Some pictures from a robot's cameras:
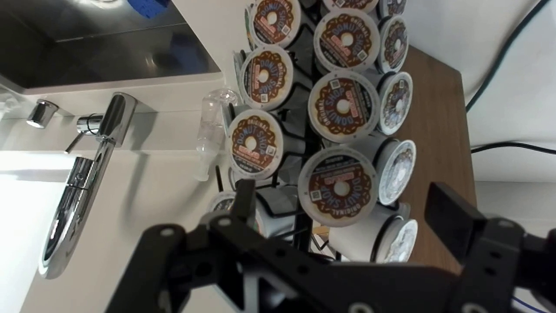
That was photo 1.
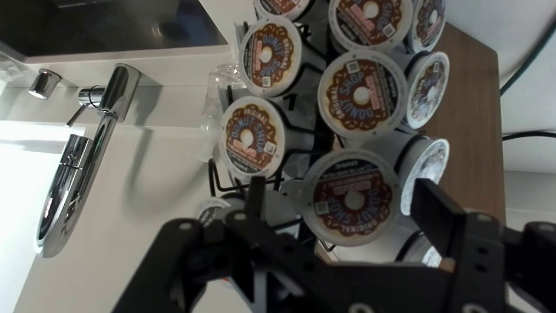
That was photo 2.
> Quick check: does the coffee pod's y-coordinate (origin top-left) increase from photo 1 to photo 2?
No.
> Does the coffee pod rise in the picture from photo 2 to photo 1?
No.
